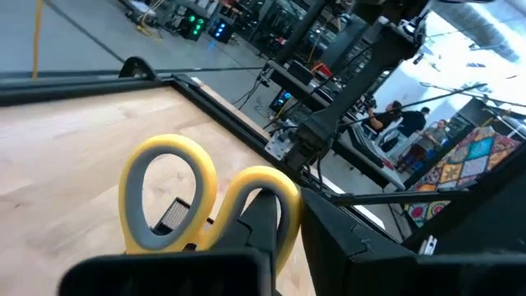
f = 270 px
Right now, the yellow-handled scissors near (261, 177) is 1.4 centimeters from the gripper tips.
